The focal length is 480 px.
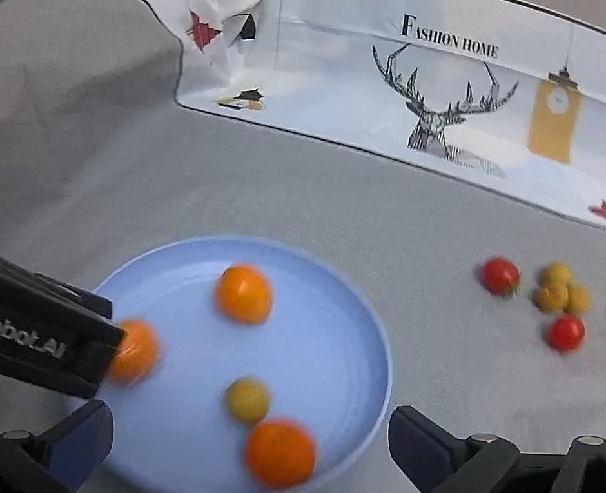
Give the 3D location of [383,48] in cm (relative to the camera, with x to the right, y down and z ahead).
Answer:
(10.5, -25.2, 57.4)

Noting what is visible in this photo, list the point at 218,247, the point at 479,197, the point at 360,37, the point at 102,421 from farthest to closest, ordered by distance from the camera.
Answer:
the point at 360,37
the point at 479,197
the point at 218,247
the point at 102,421

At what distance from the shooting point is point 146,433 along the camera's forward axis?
24.0 centimetres

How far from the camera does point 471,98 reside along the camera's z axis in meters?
0.564

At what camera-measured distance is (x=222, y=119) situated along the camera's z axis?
524mm

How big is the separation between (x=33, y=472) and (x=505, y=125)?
60.6 cm

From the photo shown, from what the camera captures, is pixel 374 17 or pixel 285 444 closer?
pixel 285 444

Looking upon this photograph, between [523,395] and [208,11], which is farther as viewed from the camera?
[208,11]

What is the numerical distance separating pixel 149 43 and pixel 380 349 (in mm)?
367

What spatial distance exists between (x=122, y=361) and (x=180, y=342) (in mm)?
48

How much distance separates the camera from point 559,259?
412mm

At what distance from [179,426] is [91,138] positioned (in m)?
0.282

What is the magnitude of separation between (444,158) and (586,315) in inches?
9.15

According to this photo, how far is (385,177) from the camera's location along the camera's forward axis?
1.550 ft

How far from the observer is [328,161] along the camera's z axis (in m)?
0.483

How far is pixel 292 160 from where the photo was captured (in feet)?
1.555

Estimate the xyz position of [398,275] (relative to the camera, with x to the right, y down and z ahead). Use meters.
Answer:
(0.075, 0.021, 0.372)

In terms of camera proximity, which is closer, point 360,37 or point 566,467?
point 566,467

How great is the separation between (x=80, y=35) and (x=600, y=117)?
58.3cm

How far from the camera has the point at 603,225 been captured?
0.465 meters

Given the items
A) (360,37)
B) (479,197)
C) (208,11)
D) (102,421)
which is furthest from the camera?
(360,37)

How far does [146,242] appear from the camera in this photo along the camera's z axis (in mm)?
361

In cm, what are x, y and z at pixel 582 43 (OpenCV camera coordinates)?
(34.5, -25.4, 48.2)
